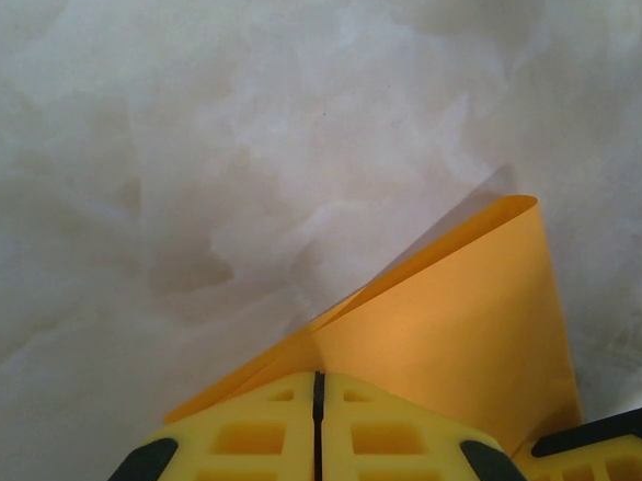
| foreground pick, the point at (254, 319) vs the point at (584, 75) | point at (254, 319) |
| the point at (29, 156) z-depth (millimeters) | 66 |
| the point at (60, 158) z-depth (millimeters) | 68 |
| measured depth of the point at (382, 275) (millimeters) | 98 |
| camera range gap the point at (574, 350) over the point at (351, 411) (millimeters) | 59 |
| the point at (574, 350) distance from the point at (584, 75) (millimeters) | 80 |
